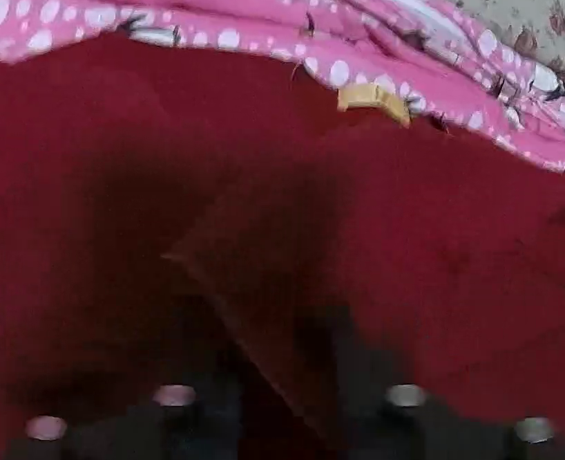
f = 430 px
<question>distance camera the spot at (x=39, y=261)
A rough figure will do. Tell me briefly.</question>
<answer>The depth of the spot at (x=39, y=261) is 13 cm.</answer>
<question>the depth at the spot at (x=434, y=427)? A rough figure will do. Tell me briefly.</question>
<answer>The depth of the spot at (x=434, y=427) is 7 cm.</answer>
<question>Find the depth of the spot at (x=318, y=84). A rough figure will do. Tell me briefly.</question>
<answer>In camera coordinates, the spot at (x=318, y=84) has a depth of 25 cm.</answer>
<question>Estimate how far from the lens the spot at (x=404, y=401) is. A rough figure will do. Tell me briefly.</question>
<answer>Seen from the camera, the spot at (x=404, y=401) lies at a depth of 8 cm.</answer>
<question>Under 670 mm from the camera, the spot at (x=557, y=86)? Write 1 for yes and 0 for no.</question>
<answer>1</answer>
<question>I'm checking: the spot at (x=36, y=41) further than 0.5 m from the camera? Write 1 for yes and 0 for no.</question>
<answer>0</answer>
